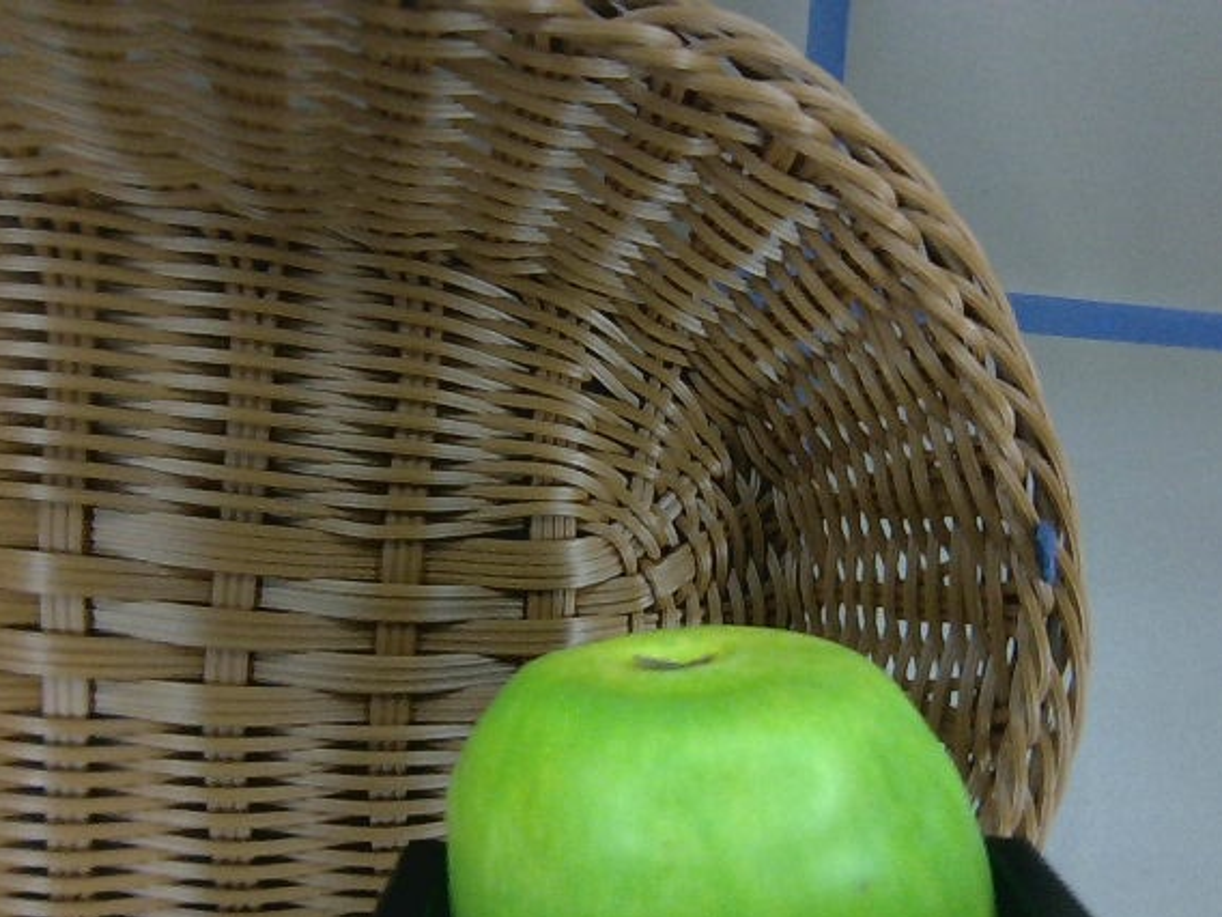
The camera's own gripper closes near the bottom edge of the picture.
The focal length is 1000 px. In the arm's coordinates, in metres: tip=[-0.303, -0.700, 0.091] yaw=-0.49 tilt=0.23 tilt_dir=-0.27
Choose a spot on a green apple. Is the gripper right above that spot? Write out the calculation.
Green apple: pixel (717, 842)
Spot straight below the gripper: (710, 877)
Gap right in the image ≈ -0.007 m
Gap up in the image ≈ 0.018 m
Image right, in the arm's axes = (cos(yaw), sin(yaw)) = (cos(-0.49), sin(-0.49)) = (0.882, -0.471)
Image up, in the arm's axes = (-sin(yaw), cos(yaw)) = (0.471, 0.882)
Move = gap right · image right + gap up · image up = -0.007 · (0.882, -0.471) + 0.018 · (0.471, 0.882) = (0.002, 0.019) m
Goal = tip + move = (-0.303, -0.700) + (0.002, 0.019) = (-0.301, -0.681) m
Length of the move = √(0.002² + 0.019²) = 0.019 m
Lined up (within 0.02 m)? 0.019 < 0.02, so yes
